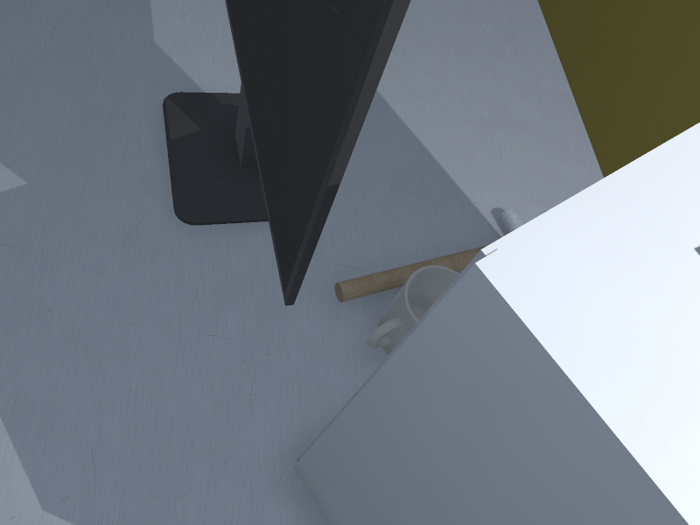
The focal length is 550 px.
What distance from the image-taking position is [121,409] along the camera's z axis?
1.838 ft

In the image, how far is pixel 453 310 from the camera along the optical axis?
0.237 m

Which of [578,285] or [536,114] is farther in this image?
[536,114]

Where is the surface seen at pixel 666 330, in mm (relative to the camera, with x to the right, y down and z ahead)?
(127, 27, 222)

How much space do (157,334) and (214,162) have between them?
24.7 cm

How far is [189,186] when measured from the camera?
0.701 metres

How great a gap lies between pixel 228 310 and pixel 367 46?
432 millimetres

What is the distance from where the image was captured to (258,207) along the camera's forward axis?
71.2cm

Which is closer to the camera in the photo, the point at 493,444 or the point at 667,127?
the point at 493,444

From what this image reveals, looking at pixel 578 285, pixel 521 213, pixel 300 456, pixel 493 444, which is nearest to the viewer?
pixel 578 285

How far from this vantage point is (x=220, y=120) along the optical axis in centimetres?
76.8

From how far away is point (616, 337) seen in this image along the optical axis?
0.214 meters

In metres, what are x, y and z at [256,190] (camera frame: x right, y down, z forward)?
(-0.122, -0.095, 0.724)

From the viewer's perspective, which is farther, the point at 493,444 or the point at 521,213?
the point at 521,213

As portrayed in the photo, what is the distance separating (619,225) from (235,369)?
46.0cm

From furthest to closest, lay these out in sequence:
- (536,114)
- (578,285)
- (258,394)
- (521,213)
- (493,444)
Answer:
(536,114), (521,213), (258,394), (493,444), (578,285)

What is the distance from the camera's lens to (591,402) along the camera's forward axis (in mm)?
196

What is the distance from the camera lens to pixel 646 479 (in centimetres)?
18.9

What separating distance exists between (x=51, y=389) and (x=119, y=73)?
0.454 meters

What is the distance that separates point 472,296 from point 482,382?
4.4cm

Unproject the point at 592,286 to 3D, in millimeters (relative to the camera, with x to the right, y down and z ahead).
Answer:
(98, 10, 223)

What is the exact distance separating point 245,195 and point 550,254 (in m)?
0.542

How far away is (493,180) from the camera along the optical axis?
0.858 meters
